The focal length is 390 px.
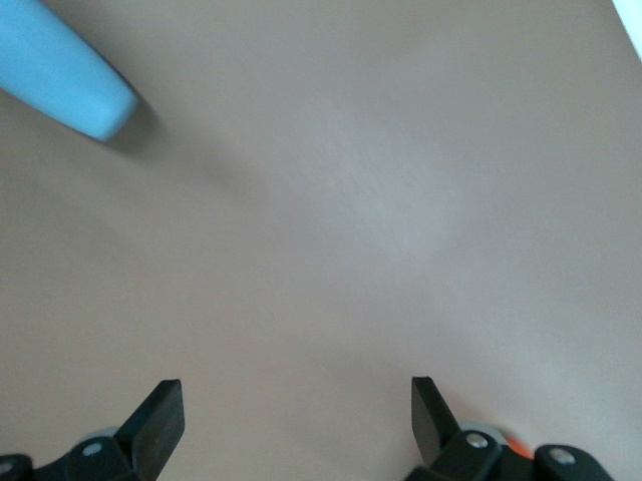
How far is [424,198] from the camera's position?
456 millimetres

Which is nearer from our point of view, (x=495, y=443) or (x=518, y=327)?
(x=495, y=443)

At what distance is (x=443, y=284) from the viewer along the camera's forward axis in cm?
49.8

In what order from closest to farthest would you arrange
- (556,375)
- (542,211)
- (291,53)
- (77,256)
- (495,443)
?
1. (495,443)
2. (291,53)
3. (77,256)
4. (542,211)
5. (556,375)

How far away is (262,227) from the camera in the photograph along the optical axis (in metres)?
0.436

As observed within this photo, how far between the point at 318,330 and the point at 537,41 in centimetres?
41.3

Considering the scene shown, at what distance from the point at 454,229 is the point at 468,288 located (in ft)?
0.282

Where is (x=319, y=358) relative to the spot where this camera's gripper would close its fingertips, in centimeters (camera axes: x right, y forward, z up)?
(0.6, 34.0, -9.1)

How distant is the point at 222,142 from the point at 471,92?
0.907ft

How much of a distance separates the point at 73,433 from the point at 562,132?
70.2 cm

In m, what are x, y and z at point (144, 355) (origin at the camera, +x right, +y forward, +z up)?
(-0.214, 0.463, -0.136)

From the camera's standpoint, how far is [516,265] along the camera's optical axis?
1.659 ft

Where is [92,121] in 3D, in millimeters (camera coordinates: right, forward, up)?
(-198, 329, 103)

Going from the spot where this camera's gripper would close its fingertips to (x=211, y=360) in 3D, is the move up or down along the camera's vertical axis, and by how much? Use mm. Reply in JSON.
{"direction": "down", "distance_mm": 87}

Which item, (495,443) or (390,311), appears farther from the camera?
(390,311)

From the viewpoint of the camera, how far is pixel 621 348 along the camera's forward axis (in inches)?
22.97

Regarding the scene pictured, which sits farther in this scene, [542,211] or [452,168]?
[542,211]

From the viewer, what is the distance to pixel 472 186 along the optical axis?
0.461 m

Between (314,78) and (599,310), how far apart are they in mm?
510

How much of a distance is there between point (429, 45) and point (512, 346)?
0.414m

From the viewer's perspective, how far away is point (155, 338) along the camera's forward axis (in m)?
0.459

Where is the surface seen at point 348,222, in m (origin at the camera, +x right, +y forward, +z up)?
(0.029, 0.451, 0.022)

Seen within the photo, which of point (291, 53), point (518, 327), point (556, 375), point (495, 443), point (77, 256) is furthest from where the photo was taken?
point (556, 375)

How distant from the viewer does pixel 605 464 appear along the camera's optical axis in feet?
2.176

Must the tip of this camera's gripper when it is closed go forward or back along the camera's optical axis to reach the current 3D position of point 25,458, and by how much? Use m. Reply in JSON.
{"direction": "back", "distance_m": 0.064}

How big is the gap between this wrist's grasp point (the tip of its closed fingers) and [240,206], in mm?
290

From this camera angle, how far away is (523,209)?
1.580 ft
